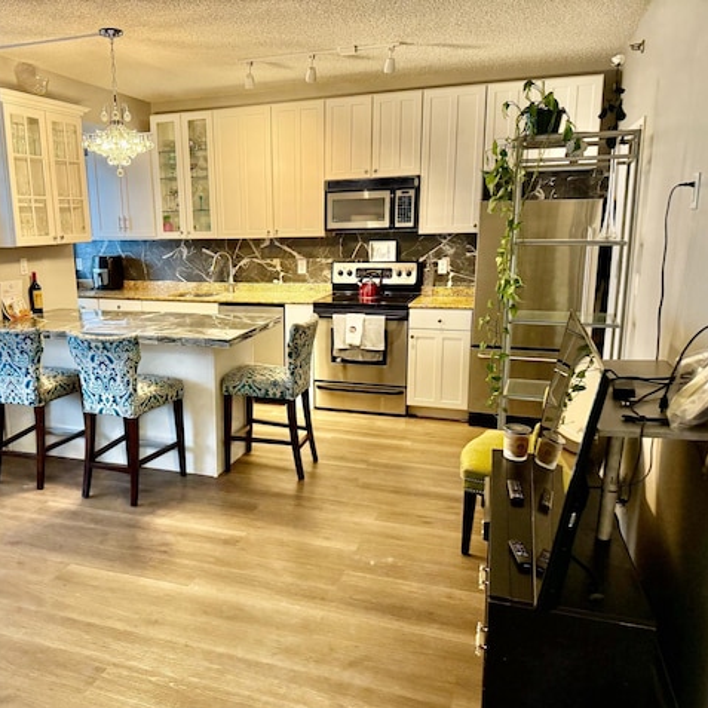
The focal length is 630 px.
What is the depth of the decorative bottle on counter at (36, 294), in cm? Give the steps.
Opposite edges: (33, 271), (37, 316)
Physical span ~ 32.1 cm
Apparent span = sqrt((37 - 33)**2 + (316 - 271)**2) = 45 px
Distance from the camera = focal length * physical span / apparent span = 630 * 32.1 / 45 = 449.4 cm
